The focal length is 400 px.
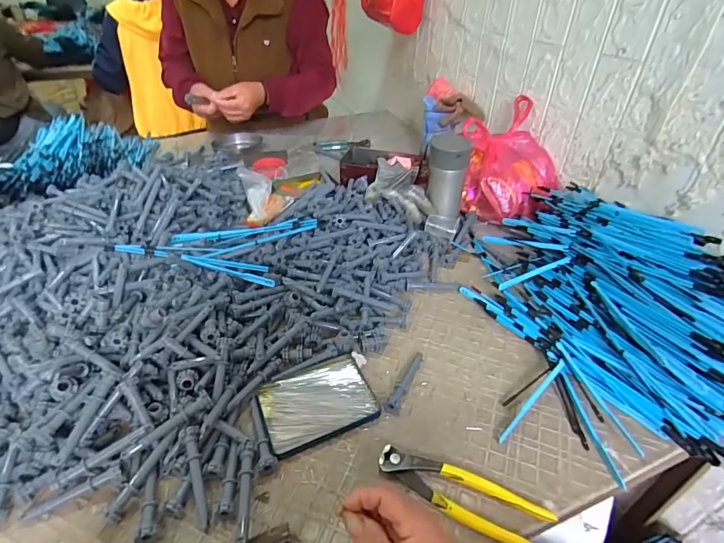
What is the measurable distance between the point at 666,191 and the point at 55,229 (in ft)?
3.230

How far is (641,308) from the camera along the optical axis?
1.640 feet

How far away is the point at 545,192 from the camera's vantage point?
0.731 metres

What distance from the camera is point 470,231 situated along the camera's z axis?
76.5cm

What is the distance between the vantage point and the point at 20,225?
70.4 centimetres

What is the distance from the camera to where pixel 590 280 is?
0.560 m

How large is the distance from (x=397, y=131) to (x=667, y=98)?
78.5cm

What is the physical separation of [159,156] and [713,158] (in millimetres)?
1115

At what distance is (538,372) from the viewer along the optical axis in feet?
1.665

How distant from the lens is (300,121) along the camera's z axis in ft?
4.193

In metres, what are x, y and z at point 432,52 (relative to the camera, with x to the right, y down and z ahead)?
(0.185, -0.580, 1.042)

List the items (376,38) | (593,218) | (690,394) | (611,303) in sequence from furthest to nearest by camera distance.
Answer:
(376,38)
(593,218)
(611,303)
(690,394)

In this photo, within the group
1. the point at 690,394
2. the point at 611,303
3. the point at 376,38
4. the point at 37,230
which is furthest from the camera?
the point at 376,38

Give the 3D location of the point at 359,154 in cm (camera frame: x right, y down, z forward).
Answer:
(-0.7, -27.5, 92.4)

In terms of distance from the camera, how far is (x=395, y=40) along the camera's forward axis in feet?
3.912

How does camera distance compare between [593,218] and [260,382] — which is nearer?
[260,382]

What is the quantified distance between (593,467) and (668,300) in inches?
8.91

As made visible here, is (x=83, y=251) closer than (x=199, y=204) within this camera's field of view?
Yes

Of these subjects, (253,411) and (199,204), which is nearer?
(253,411)

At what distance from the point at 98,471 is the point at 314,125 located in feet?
4.158

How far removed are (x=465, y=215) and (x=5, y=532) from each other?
2.522 feet

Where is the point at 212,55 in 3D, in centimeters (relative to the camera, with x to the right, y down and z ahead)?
(-38.5, -55.4, 100.4)

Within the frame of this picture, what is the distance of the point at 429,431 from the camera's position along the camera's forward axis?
1.481ft
